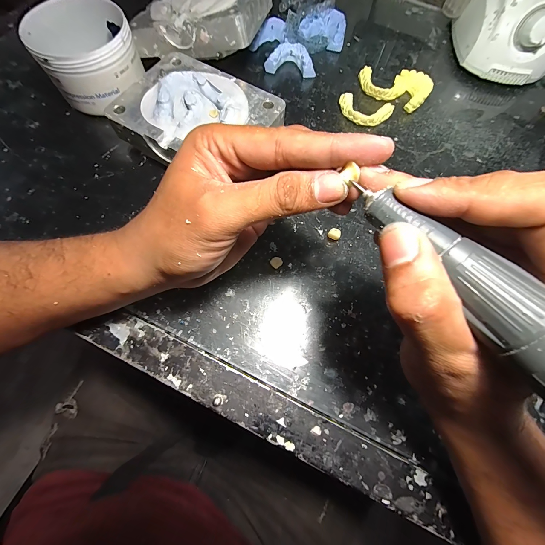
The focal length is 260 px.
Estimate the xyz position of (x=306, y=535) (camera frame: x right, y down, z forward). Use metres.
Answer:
(0.044, 0.340, 0.341)

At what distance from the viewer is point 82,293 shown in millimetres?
158

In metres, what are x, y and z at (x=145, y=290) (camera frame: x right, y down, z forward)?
(-0.079, 0.011, 0.164)

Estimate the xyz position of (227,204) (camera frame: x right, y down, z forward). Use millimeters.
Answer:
(-21, -32, 124)

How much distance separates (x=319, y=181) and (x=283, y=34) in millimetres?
333

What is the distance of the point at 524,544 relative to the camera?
0.13 meters

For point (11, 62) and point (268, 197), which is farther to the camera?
point (11, 62)

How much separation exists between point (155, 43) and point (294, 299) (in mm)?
314

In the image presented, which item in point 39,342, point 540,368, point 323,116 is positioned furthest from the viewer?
point 39,342

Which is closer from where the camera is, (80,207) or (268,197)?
(268,197)

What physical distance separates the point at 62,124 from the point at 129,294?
0.25 m

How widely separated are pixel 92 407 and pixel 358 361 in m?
0.39

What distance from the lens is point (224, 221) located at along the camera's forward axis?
0.413 ft

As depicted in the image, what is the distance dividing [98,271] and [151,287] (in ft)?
0.10

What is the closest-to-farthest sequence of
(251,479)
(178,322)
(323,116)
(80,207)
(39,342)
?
1. (178,322)
2. (80,207)
3. (323,116)
4. (251,479)
5. (39,342)

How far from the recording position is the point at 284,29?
0.33m

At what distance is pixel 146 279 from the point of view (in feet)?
0.51

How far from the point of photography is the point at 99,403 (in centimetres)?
37.9

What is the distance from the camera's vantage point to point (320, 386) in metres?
0.21

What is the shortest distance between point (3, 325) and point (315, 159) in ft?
0.69

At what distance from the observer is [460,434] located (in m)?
0.14

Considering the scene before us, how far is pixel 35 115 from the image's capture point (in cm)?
28.6

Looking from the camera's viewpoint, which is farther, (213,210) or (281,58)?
(281,58)
